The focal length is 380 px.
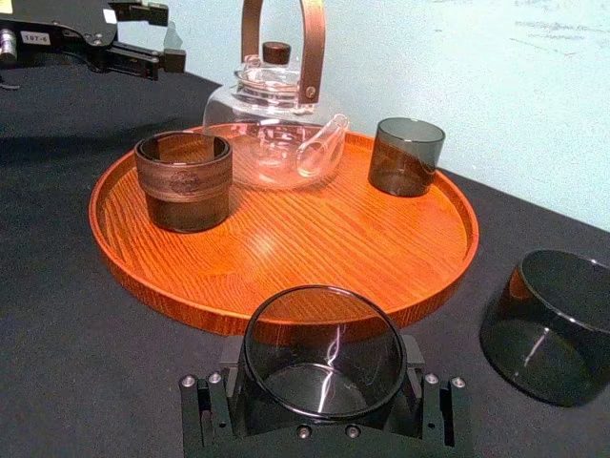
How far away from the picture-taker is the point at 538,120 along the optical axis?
0.379m

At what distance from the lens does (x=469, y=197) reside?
40.2 centimetres

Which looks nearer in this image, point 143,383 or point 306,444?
point 306,444

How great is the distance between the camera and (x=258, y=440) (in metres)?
0.118

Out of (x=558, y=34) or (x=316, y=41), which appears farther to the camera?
(x=558, y=34)

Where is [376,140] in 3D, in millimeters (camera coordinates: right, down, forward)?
(69, -94, 376)

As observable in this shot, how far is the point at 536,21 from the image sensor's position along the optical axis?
35.2 centimetres

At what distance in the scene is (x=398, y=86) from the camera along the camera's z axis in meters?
0.467

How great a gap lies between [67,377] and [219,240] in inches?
5.31

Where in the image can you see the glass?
(323, 356)

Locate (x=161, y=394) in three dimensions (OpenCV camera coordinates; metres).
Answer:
(-0.074, 0.081, 0.189)

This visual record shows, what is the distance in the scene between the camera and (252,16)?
1.218 ft

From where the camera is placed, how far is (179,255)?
0.275 meters

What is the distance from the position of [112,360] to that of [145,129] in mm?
358

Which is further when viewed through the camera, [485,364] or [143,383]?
[485,364]

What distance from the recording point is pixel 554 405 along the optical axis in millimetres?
202

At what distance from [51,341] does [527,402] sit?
265 millimetres

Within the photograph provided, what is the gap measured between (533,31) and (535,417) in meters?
0.346
